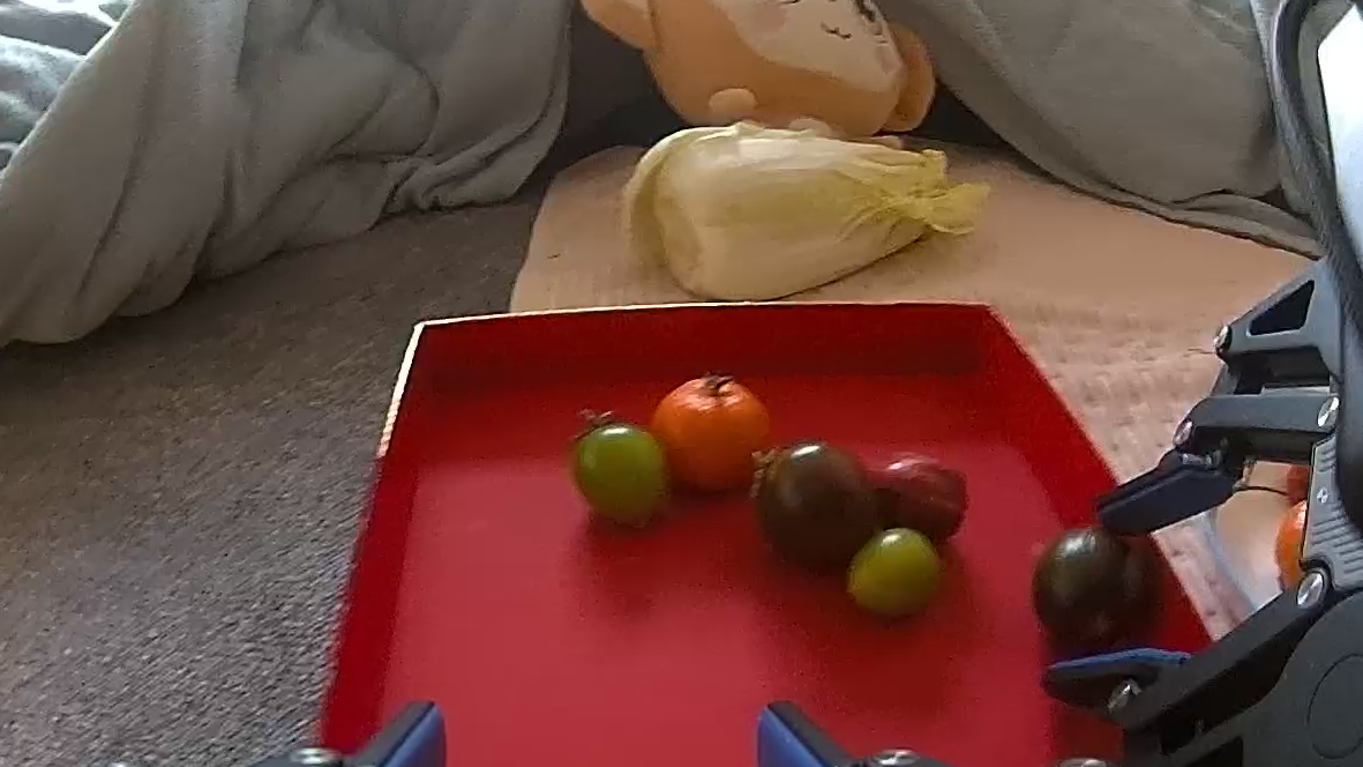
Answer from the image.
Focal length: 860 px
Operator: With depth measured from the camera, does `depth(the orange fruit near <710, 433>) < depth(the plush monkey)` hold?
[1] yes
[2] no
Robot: 1
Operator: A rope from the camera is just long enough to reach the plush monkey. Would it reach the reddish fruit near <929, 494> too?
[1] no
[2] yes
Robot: 2
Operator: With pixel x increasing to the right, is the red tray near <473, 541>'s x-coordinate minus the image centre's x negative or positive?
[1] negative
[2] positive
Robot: 1
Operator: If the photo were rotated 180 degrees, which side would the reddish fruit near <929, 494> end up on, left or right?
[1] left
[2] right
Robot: 1
